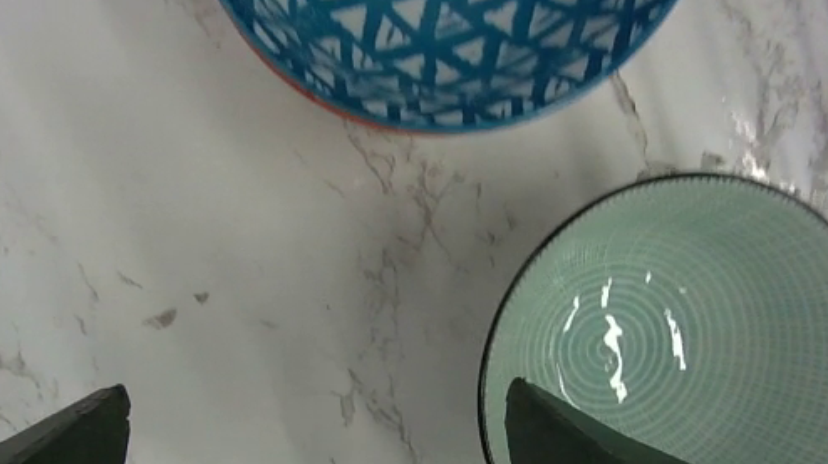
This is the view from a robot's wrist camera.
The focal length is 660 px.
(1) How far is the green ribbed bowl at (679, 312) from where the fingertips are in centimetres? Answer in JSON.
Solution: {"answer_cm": 13.2}
